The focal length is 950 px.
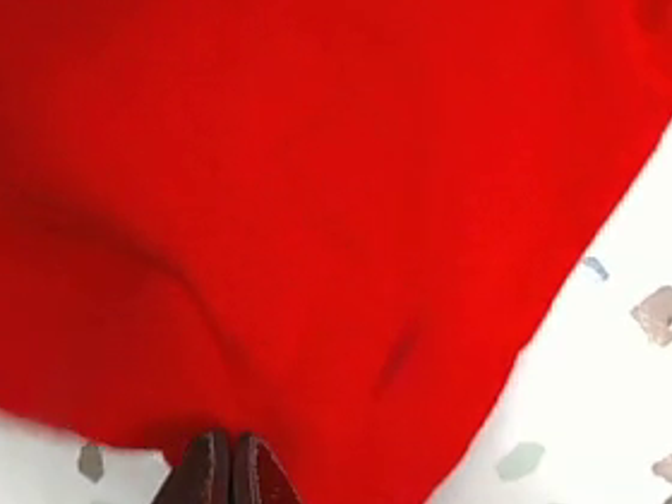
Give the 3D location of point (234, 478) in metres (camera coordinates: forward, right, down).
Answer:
(0.120, -0.013, 0.029)

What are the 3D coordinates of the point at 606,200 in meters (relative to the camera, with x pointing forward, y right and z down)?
(0.211, 0.057, -0.010)

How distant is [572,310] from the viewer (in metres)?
0.21

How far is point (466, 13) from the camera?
8.11 inches

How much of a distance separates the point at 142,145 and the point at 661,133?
0.11 meters

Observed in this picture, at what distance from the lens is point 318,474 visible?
0.20 meters

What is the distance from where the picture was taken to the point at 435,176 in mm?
206

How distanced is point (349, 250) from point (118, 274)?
49mm

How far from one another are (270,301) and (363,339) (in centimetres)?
2.2

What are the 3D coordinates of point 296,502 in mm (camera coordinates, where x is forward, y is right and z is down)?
(111, -5, 30)

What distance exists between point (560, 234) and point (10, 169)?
0.12 m

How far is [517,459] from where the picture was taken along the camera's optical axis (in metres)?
0.21

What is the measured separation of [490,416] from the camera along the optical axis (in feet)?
0.70

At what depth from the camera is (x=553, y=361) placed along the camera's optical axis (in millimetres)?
214

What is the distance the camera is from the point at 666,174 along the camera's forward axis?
0.21 m

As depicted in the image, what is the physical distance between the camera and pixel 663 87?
0.686ft

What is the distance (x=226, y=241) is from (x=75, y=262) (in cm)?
3.3

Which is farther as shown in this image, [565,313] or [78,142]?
[565,313]
